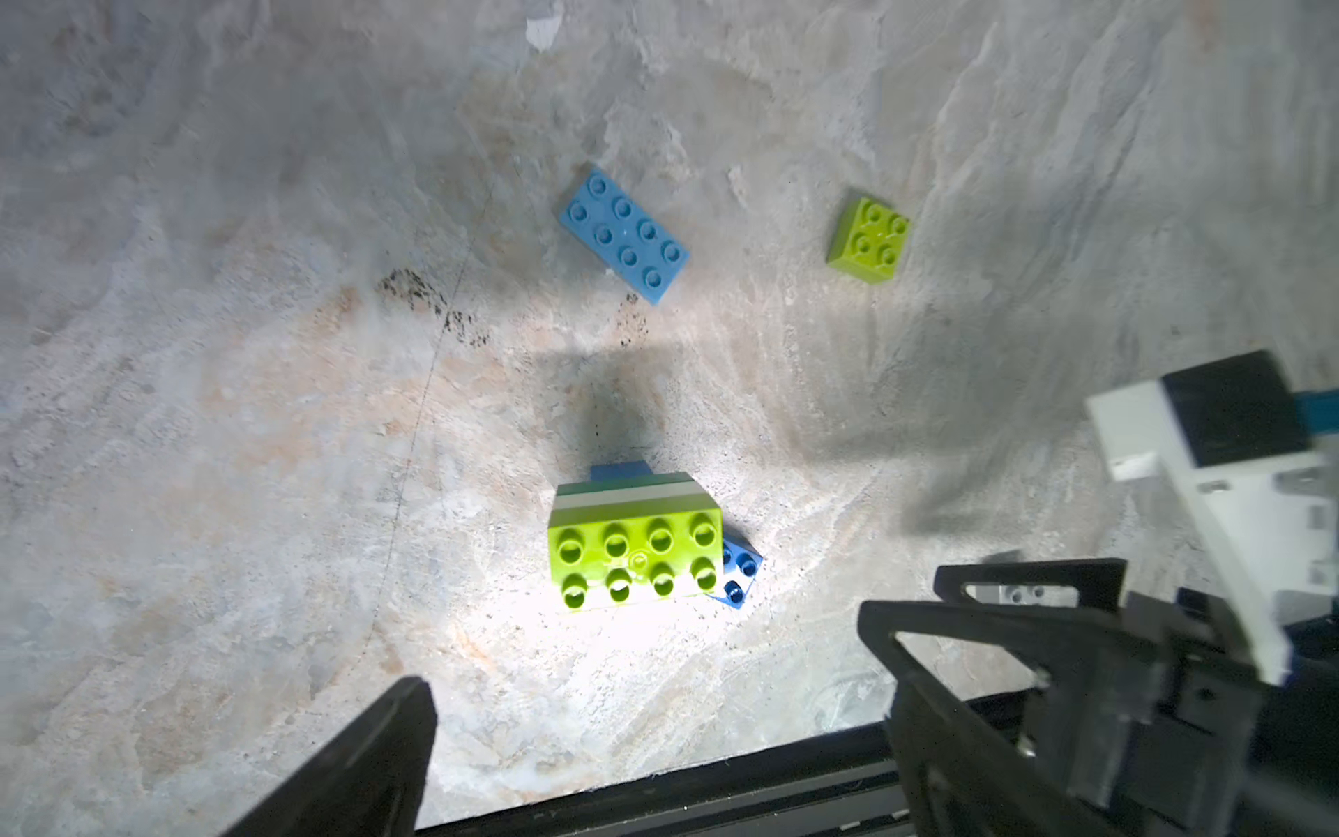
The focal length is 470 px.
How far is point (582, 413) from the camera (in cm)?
26.1
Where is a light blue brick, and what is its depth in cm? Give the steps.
Position in the image: (611, 224)
Opposite edges: (576, 192), (673, 280)
Size in pixels = √((673 - 576)² + (280 - 192)²) = 131 px
Actual size ≈ 6.4 cm
Distance = focal length · actual size / size in pixels = 470 · 6.4 / 131 = 23.0 cm
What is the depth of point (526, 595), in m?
0.267
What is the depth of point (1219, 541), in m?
0.145
